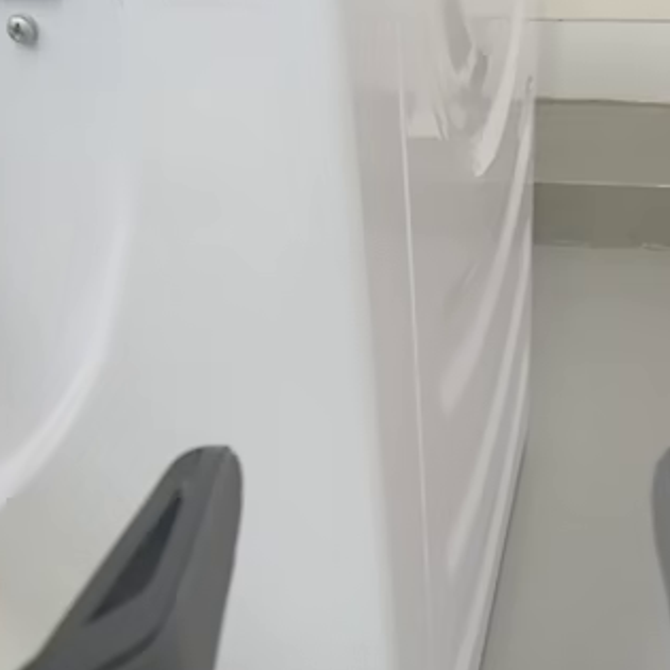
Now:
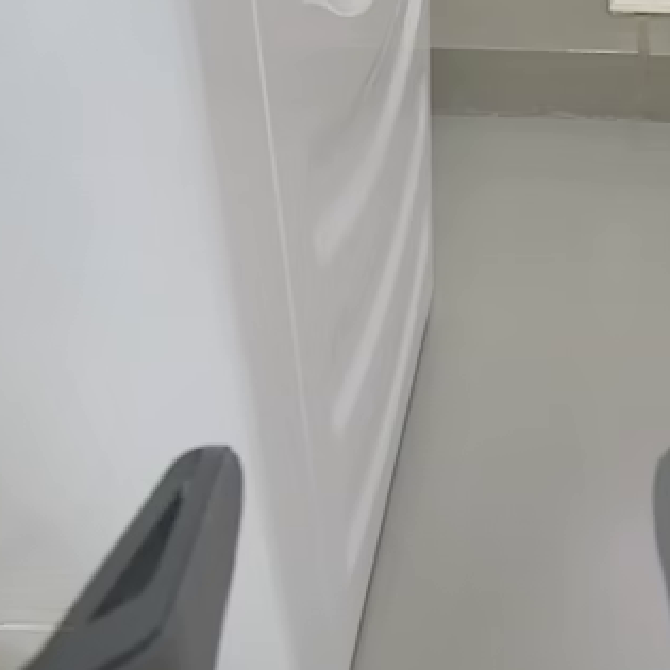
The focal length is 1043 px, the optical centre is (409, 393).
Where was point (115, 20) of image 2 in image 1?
[294, 220]
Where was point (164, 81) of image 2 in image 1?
[333, 273]
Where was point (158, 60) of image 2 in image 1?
[329, 255]
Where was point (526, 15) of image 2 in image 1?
[617, 150]
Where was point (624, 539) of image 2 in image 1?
out of view
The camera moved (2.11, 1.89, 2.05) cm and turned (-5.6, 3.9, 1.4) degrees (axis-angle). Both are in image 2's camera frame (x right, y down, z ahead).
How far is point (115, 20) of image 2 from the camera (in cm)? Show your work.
Match in image 1: (294, 220)
Lens distortion: small
Corrected for the turn = (294, 220) rotated by (5.6, -3.9, -1.4) degrees = (213, 115)
Parallax in x = 213 - 115 = 98 px
Pixels from centre = 213 - 409 = -196 px
Depth = (focal length × move right - pixels from centre × move ahead) / parallax = (1043 × 2.11 - (-196) × 2.05) / 98 = (2200.73 - (-401.8)) / 98 = 2602.53 / 98 = 26.6 cm
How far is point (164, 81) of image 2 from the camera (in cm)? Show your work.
Match in image 1: (333, 273)
Lens distortion: small
Corrected for the turn = (333, 273) rotated by (5.6, -3.9, -1.4) degrees = (255, 170)
Parallax in x = 255 - 164 = 91 px
Pixels from centre = 255 - 409 = -154 px
Depth = (focal length × move right - pixels from centre × move ahead) / parallax = (1043 × 2.11 - (-154) × 2.05) / 91 = (2200.73 - (-315.7)) / 91 = 2516.43 / 91 = 27.7 cm
